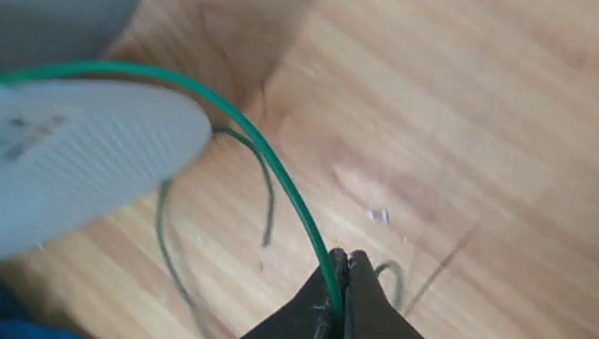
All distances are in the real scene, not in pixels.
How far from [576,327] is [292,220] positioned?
11.4 cm

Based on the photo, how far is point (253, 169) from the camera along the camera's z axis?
261 mm

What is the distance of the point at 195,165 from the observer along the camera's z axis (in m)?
0.273

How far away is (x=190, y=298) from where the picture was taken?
0.277 metres

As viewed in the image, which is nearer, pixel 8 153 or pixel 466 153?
pixel 8 153

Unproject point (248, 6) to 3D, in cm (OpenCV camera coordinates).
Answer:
(-1.9, -6.5, 25.8)

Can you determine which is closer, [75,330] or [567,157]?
[567,157]

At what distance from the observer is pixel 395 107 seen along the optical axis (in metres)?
0.233

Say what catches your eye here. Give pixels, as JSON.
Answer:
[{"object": "cable", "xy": [262, 148]}]

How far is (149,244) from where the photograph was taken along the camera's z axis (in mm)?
286

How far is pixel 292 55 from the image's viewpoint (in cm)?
25.1

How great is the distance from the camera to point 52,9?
21.0 centimetres

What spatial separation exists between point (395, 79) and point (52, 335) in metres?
0.193

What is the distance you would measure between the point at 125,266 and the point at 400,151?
0.138 m

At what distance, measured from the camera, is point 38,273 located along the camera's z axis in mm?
315

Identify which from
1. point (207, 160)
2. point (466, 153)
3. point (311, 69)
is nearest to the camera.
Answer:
point (466, 153)

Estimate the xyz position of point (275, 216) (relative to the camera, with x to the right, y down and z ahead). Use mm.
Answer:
(-9, 19, 258)
